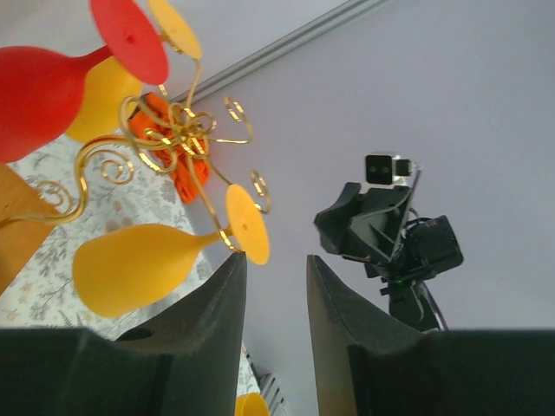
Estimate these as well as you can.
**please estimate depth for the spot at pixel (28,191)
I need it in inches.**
20.3 in

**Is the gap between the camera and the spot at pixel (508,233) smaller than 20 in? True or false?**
false

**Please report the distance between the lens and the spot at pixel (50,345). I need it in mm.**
33 mm

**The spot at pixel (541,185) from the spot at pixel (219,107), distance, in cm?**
73.3 cm

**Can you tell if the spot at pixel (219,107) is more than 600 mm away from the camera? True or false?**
true

